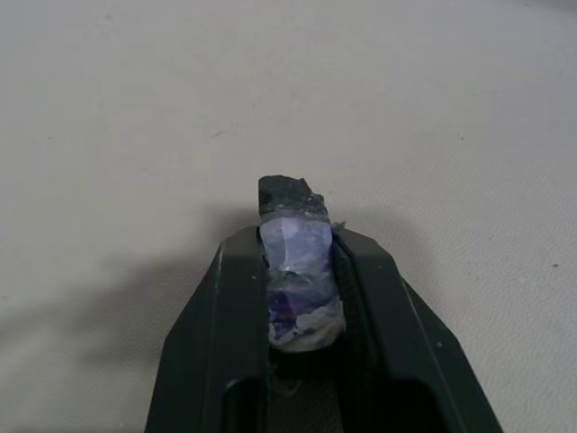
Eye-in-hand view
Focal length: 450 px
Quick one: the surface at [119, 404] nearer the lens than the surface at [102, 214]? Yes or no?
Yes.

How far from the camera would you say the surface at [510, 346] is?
~3.7 inches.

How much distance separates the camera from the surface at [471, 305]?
~4.0 inches.

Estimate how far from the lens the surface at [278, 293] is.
~3.1 inches.

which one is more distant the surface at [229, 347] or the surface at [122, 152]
The surface at [122, 152].

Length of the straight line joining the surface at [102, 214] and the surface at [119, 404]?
~1.9 inches.

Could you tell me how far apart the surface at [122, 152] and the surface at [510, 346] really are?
~4.3 inches.

